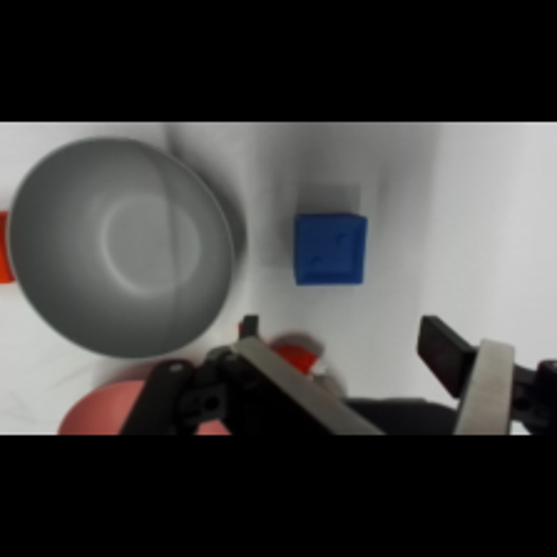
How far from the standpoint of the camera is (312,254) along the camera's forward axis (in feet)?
0.79

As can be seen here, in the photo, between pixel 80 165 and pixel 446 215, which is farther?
pixel 446 215

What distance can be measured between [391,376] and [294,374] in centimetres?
26.8

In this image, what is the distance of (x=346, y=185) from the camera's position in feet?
0.89

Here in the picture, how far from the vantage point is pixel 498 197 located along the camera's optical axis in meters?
0.27

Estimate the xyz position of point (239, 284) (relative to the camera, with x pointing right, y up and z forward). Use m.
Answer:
(-0.039, -0.002, 0.295)

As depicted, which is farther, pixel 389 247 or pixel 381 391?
pixel 381 391

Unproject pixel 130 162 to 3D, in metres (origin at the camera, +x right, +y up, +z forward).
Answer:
(-0.122, 0.098, 0.246)

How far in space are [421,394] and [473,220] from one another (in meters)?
0.19

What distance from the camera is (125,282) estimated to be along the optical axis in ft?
0.95

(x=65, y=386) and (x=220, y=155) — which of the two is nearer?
(x=220, y=155)

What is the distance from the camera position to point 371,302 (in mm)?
300

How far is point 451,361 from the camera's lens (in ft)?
0.40

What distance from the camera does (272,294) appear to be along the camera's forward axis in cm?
29.8

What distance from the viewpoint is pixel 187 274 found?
290 millimetres

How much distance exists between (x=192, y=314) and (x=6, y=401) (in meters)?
0.25

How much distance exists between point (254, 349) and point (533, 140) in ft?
1.03

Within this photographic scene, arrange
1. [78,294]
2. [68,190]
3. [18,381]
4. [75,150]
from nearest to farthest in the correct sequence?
[75,150]
[68,190]
[78,294]
[18,381]

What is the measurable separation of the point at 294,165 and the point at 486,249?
0.20m

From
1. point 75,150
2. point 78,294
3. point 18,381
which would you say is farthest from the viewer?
point 18,381

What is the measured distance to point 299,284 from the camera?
247 mm

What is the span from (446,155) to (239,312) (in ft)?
0.78

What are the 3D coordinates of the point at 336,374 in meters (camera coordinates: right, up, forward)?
(0.061, -0.098, 0.321)
